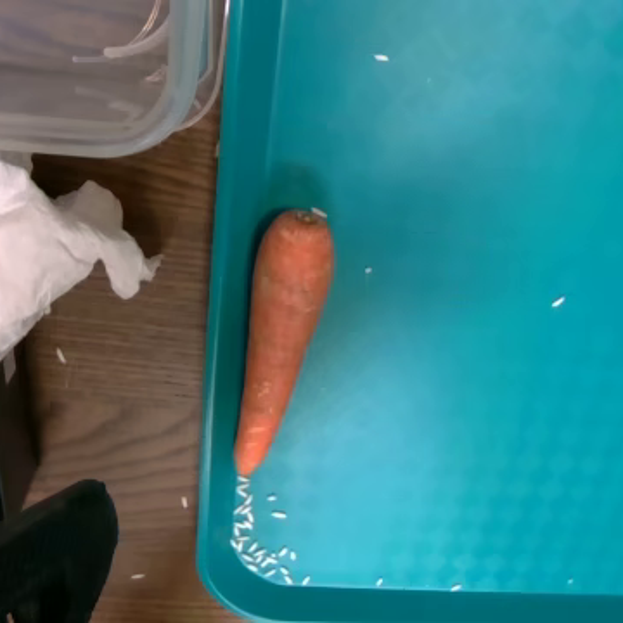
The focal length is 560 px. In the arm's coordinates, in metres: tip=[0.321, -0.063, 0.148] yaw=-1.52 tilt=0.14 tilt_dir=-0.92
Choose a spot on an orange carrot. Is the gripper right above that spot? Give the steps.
Orange carrot: pixel (291, 277)
Going straight down, the gripper lands at: (339, 258)
Error right in the picture ≈ -0.019 m
Error up in the picture ≈ 0.001 m
Picture right, in the arm's axes = (cos(yaw), sin(yaw)) = (cos(-1.52), sin(-1.52)) = (0.051, -0.999)
Picture up, in the arm's axes = (-sin(yaw), cos(yaw)) = (0.999, 0.051)
Move = error right · picture right + error up · picture up = -0.019 · (0.051, -0.999) + 0.001 · (0.999, 0.051) = (0.000, 0.019) m
Goal = tip + move = (0.321, -0.063) + (0.000, 0.019) = (0.321, -0.044) m
Distance to move = √(0.000² + 0.019²) = 0.019 m
Lined up (within 0.02 m)? 0.019 < 0.02, so yes
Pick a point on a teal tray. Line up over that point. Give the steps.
Teal tray: pixel (580, 165)
Going straight down, the gripper lands at: (339, 258)
Error right in the picture ≈ 0.099 m
Error up in the picture ≈ 0.039 m
Picture right, in the arm's axes = (cos(yaw), sin(yaw)) = (cos(-1.52), sin(-1.52)) = (0.051, -0.999)
Picture up, in the arm's axes = (-sin(yaw), cos(yaw)) = (0.999, 0.051)
Move = error right · picture right + error up · picture up = 0.099 · (0.051, -0.999) + 0.039 · (0.999, 0.051) = (0.044, -0.097) m
Goal = tip + move = (0.321, -0.063) + (0.044, -0.097) = (0.365, -0.160) m
Distance to move = √(0.044² + (-0.097)²) = 0.107 m
Lined up already (within 0.02 m)? 0.107 ≥ 0.02, so no
